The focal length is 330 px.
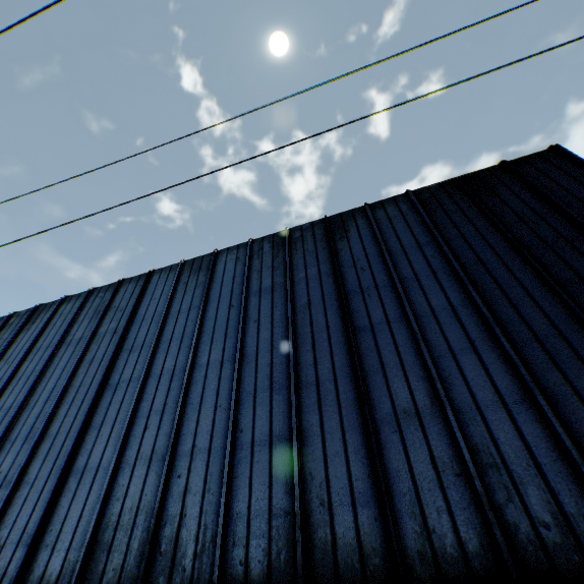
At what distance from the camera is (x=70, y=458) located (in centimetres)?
792

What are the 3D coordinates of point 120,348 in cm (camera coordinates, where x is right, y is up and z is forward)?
(-545, -178, 1027)

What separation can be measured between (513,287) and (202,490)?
777cm

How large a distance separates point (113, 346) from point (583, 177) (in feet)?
47.6

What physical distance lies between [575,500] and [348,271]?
20.4ft

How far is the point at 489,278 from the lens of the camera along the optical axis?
7.63 metres

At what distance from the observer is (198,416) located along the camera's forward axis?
25.1ft

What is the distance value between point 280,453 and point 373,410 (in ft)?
6.61

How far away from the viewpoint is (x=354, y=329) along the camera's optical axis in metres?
7.89

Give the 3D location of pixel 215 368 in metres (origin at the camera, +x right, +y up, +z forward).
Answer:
(-2.00, -1.98, 8.46)

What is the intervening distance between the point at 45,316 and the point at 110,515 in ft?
32.3

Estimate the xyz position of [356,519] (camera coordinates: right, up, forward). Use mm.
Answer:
(1030, -3652, 5401)

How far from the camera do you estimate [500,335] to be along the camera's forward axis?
654 centimetres

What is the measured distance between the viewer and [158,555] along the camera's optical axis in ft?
19.6

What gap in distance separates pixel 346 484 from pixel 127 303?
32.0ft

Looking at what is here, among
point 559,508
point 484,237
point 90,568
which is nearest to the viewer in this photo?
point 559,508

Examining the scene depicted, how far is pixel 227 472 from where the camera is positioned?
6.45m

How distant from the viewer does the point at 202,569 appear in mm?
5612

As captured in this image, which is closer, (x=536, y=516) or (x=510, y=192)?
(x=536, y=516)

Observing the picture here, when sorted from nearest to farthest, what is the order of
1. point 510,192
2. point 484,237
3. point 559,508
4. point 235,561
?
point 559,508, point 235,561, point 484,237, point 510,192

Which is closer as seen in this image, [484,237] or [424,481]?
[424,481]

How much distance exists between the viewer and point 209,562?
5.65 meters
